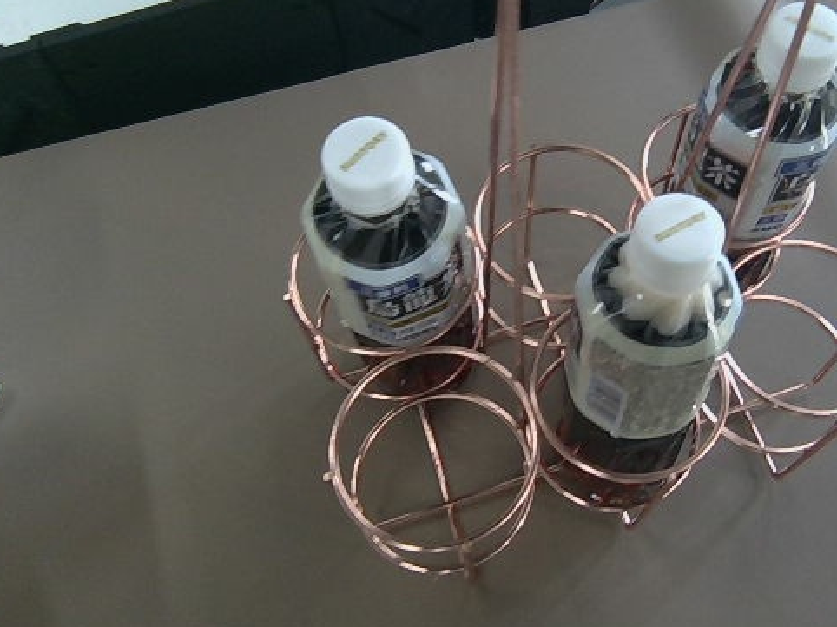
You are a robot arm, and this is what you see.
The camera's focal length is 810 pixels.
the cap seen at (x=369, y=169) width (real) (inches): 1.2
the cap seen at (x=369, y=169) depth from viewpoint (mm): 276
